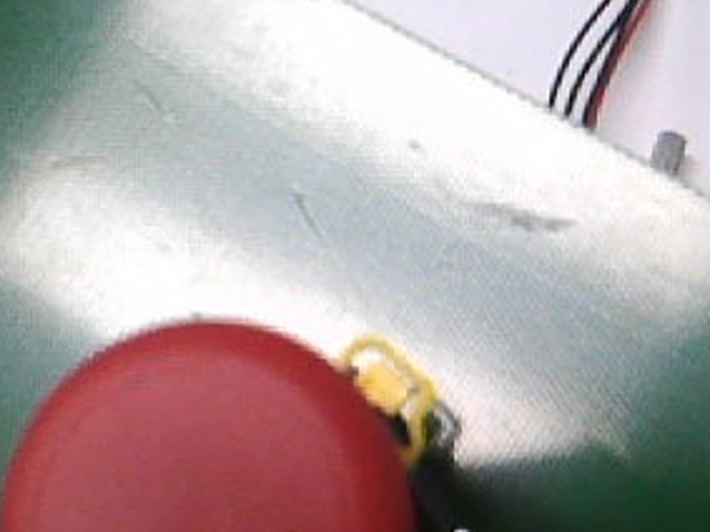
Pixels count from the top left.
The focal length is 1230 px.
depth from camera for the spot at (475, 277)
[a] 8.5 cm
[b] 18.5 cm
[b]
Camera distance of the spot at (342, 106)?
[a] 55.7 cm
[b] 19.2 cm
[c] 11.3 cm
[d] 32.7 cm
[b]
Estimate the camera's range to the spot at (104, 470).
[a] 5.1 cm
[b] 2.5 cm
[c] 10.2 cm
[c]
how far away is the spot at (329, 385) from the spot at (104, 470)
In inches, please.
0.8 in
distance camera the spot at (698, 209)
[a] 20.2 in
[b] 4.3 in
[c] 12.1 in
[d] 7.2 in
[d]
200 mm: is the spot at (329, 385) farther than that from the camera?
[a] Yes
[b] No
[b]
